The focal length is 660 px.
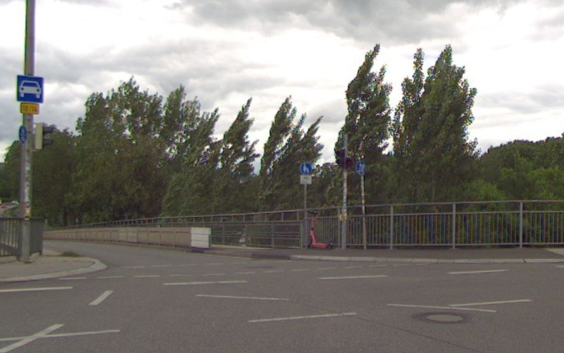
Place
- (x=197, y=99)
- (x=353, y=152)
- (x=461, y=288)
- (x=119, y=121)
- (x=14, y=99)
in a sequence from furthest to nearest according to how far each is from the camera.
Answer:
1. (x=197, y=99)
2. (x=119, y=121)
3. (x=353, y=152)
4. (x=14, y=99)
5. (x=461, y=288)

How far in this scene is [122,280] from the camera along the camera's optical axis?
1190 cm

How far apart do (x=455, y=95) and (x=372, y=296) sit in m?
12.2

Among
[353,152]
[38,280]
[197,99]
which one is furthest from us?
[197,99]

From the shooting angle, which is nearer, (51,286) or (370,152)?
(51,286)

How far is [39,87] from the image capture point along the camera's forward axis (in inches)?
626

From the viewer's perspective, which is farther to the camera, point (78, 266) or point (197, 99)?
point (197, 99)

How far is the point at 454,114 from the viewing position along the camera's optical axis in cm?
2035

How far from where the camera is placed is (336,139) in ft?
81.5

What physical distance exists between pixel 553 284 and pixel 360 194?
9898 mm

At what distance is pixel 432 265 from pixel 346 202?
6872 millimetres

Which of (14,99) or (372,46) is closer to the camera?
(14,99)

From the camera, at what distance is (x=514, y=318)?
8056 millimetres

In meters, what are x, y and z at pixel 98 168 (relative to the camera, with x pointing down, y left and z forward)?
(-0.62, 14.42, 52.66)

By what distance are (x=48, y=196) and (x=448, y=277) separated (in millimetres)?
70969

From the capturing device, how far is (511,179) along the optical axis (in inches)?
1168

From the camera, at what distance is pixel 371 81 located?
25.6m

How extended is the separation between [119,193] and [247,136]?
691 inches

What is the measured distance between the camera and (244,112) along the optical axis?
36466 mm

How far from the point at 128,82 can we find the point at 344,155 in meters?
58.4

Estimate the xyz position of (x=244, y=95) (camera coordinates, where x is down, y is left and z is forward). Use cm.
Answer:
(-424, 202, 3610)

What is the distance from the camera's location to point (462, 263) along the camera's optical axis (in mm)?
14700

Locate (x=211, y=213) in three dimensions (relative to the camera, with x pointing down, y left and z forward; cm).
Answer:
(194, 377, 3598)
